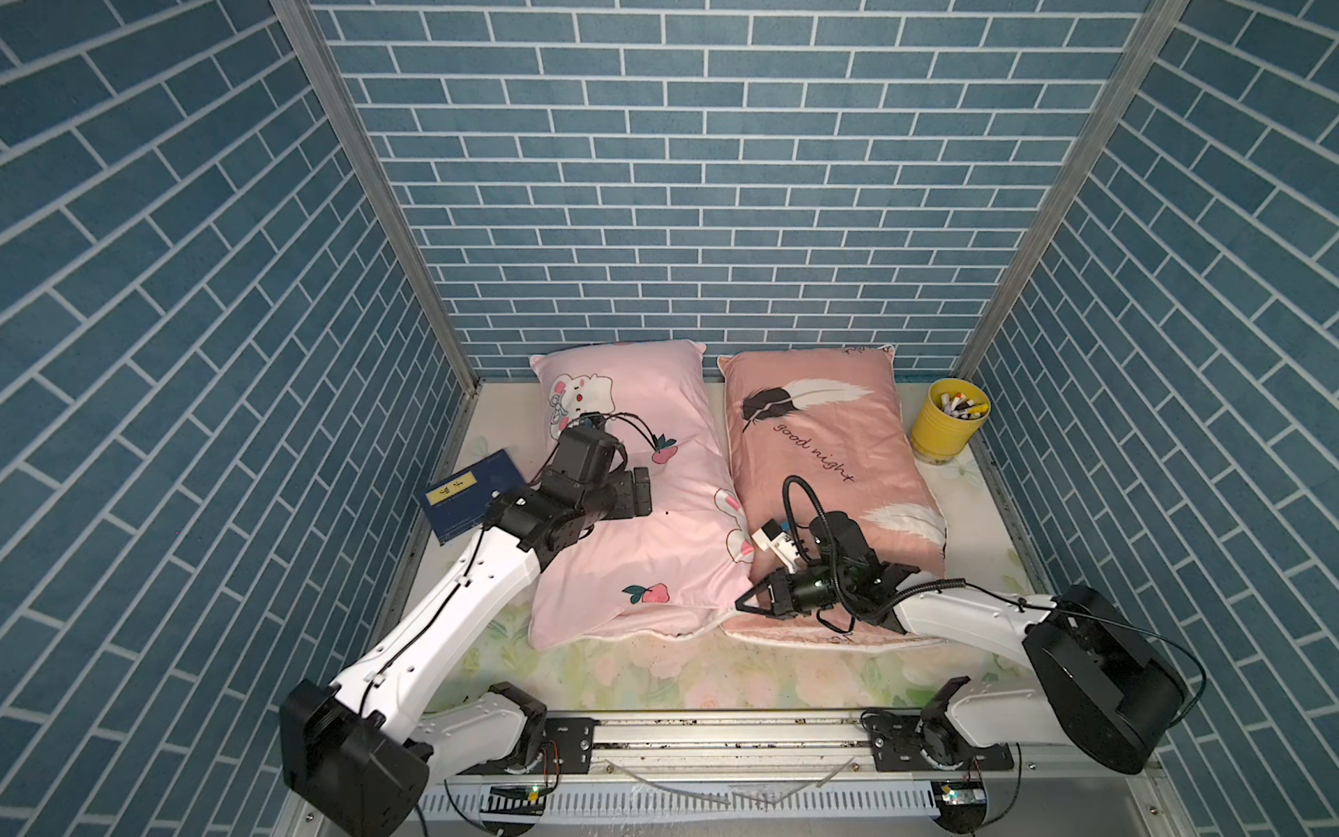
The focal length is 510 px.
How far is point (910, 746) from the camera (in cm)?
74.8
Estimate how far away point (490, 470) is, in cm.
105.8
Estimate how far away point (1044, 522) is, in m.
0.98
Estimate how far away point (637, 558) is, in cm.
82.8
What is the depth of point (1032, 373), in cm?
101.8
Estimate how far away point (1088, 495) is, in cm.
86.7
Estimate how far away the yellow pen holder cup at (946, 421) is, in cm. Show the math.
Edge pixels: (921, 405), (972, 437)
Physical span ~ 12.3 cm
Apparent span = sqrt((972 - 921)**2 + (437 - 405)**2) = 60 px
Distance from the camera = focal length * physical span / apparent span = 510 * 12.3 / 60 = 104.5 cm
